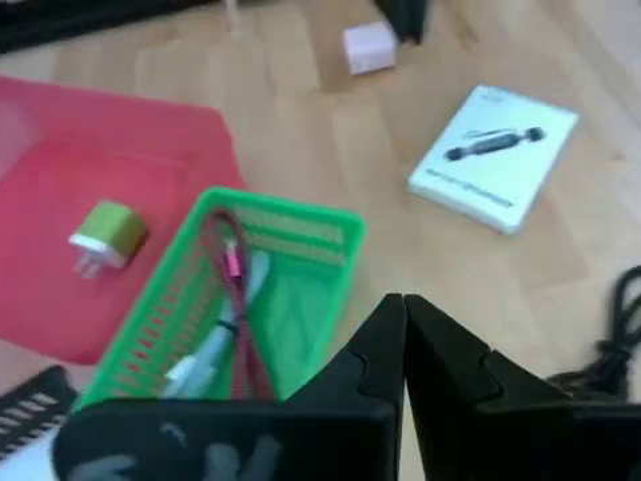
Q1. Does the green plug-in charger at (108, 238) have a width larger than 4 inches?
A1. No.

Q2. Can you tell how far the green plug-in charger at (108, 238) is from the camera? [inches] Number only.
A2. 12

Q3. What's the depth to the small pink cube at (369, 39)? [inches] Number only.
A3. 15

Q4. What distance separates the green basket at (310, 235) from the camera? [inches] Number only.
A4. 11

